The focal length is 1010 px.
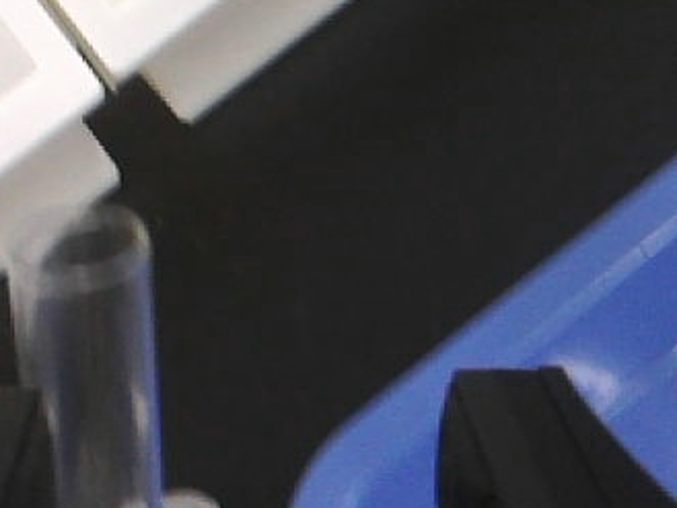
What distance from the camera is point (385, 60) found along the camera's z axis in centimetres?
34.9

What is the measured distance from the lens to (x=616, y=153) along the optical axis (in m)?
0.298

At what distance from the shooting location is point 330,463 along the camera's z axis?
0.780ft

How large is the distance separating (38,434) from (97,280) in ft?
0.065

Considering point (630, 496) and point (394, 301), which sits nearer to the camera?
point (630, 496)

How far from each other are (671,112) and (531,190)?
0.045 metres

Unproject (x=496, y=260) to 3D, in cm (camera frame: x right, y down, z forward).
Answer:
(4.4, 0.2, 29.0)

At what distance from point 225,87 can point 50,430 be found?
266 mm

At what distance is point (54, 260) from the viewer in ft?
0.373

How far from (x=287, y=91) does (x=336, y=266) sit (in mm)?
82

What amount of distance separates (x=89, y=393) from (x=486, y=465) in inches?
1.77

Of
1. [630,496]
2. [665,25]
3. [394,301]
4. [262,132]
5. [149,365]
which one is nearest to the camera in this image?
[630,496]

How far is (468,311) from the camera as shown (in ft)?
0.932

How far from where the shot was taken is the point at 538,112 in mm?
315

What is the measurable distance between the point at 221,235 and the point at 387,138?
0.206 feet

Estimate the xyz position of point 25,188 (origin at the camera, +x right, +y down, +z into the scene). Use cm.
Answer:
(-10.5, -2.2, 33.0)

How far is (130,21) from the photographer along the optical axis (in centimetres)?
30.1

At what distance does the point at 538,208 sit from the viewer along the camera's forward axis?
29.5cm

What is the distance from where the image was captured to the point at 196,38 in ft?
1.093

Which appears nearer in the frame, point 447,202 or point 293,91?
point 447,202

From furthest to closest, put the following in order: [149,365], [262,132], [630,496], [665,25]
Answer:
[262,132] → [665,25] → [149,365] → [630,496]

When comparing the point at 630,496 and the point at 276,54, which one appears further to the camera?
the point at 276,54

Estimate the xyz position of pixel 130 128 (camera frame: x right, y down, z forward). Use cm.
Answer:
(-7.8, -4.7, 37.1)
